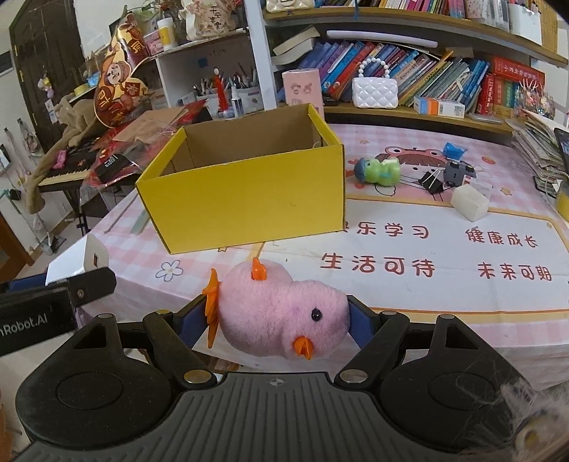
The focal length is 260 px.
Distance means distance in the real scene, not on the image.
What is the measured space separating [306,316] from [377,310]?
165 millimetres

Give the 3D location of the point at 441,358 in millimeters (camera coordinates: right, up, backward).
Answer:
(45, -34, -56)

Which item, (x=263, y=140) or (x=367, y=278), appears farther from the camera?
(x=263, y=140)

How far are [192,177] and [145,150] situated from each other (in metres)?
0.480

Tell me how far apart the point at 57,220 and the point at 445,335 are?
2884 mm

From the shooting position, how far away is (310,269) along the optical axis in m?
0.297

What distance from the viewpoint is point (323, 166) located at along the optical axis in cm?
27.4

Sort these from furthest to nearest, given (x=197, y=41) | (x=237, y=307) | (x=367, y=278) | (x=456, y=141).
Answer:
(x=197, y=41)
(x=456, y=141)
(x=367, y=278)
(x=237, y=307)

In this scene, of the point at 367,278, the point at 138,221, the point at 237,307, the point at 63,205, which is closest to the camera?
the point at 237,307

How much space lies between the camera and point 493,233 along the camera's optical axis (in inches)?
11.20

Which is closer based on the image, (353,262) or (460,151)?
(353,262)

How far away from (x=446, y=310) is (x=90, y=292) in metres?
0.300

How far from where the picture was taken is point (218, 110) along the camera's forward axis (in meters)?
0.873

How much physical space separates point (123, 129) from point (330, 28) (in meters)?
0.800

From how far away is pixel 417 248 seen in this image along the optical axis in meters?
0.292

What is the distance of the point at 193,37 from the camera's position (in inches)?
21.80

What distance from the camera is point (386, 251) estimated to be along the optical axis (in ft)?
0.982

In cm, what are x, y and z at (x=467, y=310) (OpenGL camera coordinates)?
(19.9, -7.8, -21.6)

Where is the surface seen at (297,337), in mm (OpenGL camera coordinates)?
(9, -43, -106)

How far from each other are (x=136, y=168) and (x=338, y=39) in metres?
0.654

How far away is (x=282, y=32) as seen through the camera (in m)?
0.624

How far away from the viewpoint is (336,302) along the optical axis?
0.114m
